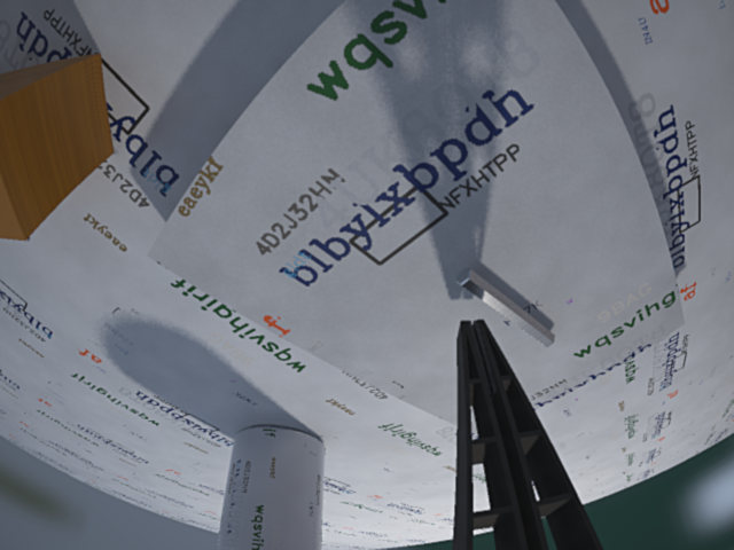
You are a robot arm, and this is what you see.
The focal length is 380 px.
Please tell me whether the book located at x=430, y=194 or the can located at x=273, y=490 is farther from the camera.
the can
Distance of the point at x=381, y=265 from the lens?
12.6 cm
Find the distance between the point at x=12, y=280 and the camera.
15.7 cm
